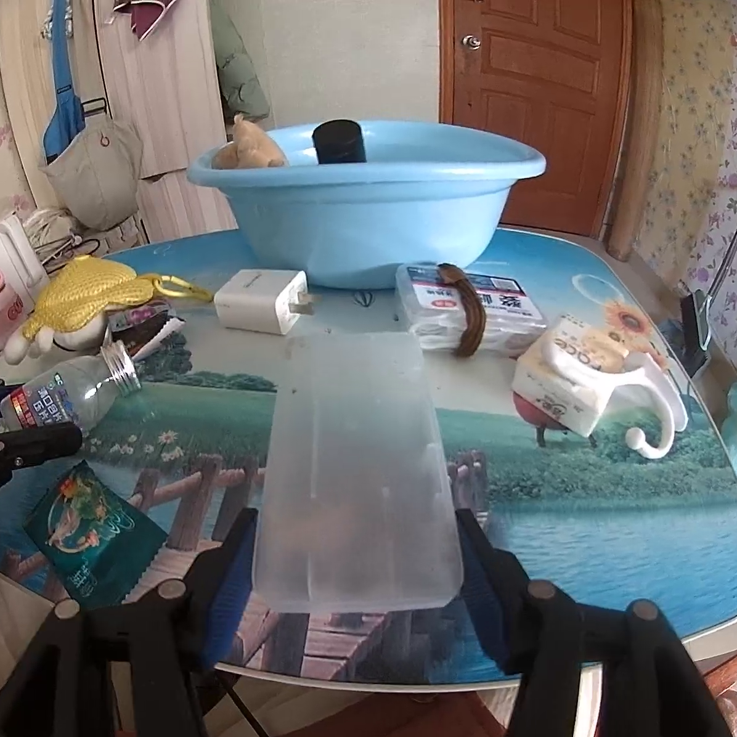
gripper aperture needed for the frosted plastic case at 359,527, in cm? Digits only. 5.7
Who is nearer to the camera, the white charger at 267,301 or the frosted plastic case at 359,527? frosted plastic case
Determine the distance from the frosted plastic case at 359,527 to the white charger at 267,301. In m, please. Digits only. 0.141
